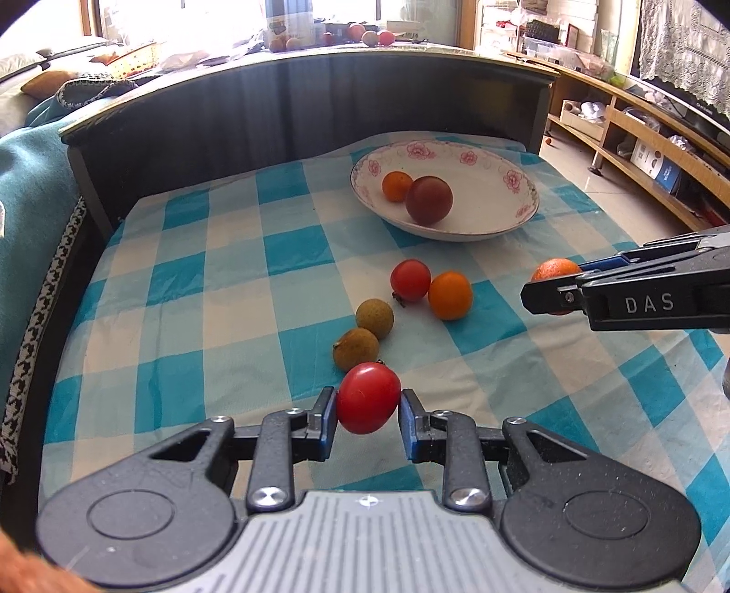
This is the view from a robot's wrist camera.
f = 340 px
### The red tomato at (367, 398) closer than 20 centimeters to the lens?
Yes

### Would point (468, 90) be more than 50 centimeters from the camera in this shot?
No

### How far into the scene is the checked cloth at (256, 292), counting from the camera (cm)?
25.5 centimeters

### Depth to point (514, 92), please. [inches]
14.0 inches

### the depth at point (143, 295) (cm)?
25.0 centimeters

